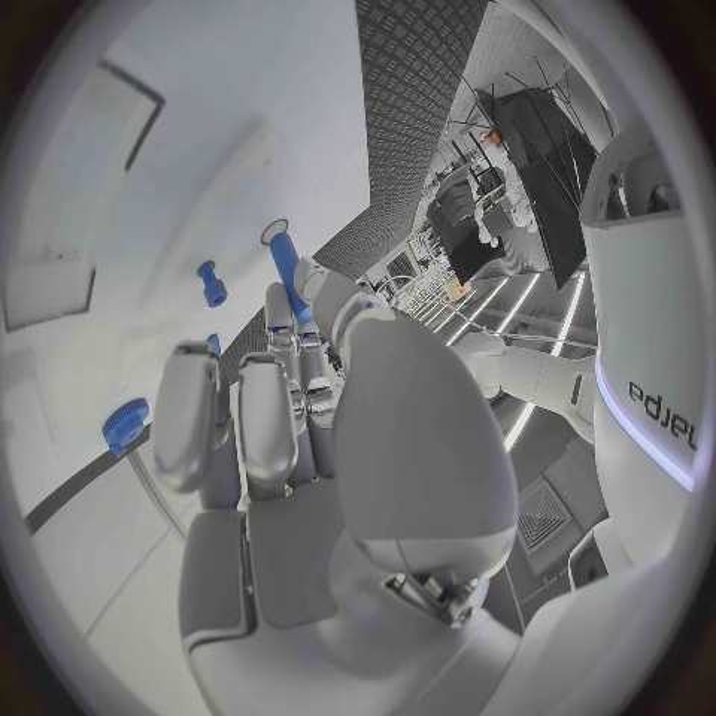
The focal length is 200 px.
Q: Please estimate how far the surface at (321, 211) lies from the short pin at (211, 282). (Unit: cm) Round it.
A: Approximately 9 cm.
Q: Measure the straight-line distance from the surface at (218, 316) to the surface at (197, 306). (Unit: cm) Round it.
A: Approximately 4 cm.
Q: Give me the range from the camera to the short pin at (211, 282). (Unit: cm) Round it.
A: Approximately 10 cm.
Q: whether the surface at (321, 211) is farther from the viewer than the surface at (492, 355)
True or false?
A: False.
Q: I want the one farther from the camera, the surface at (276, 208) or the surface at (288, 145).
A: The surface at (276, 208).
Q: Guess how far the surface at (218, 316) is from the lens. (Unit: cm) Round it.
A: Approximately 16 cm.
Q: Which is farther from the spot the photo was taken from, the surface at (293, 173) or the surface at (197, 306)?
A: The surface at (197, 306).
